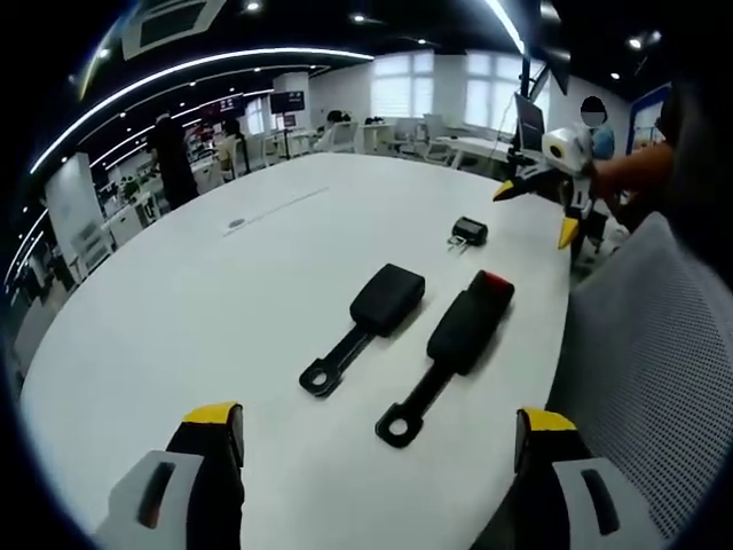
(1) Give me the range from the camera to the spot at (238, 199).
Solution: 0.542m
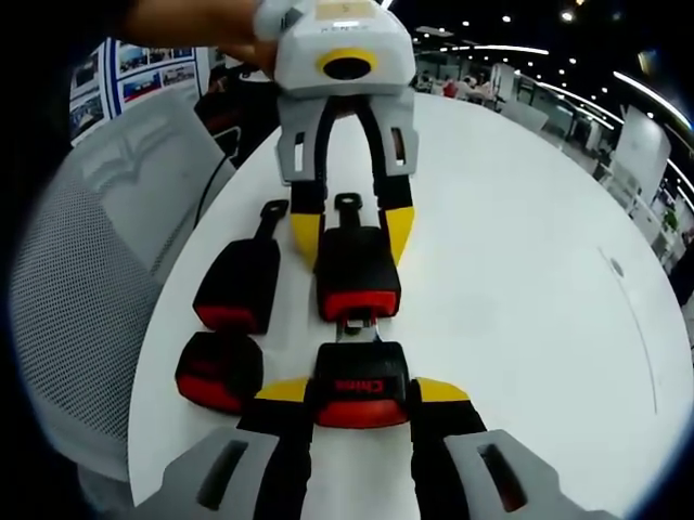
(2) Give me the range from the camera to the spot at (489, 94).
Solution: 3.168m
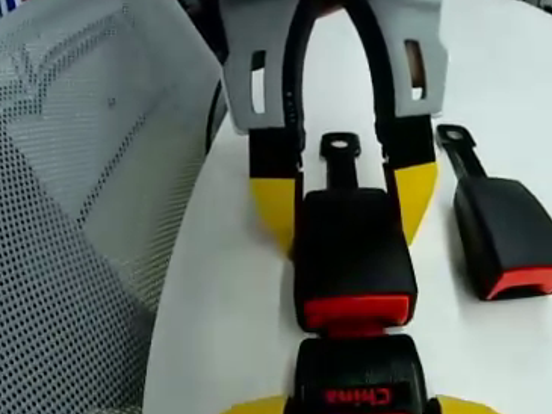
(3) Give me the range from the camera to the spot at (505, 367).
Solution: 0.111m
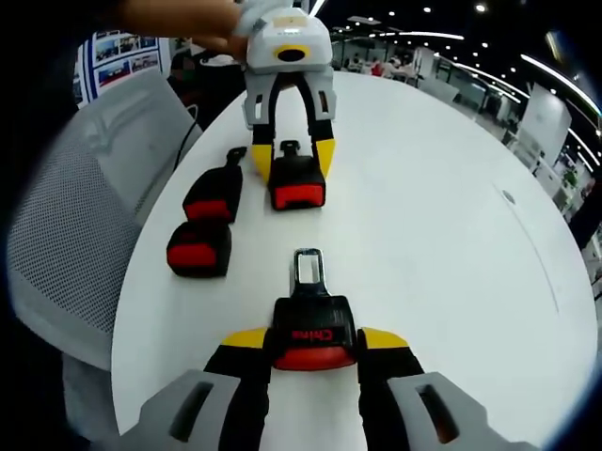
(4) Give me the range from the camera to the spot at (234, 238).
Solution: 0.179m
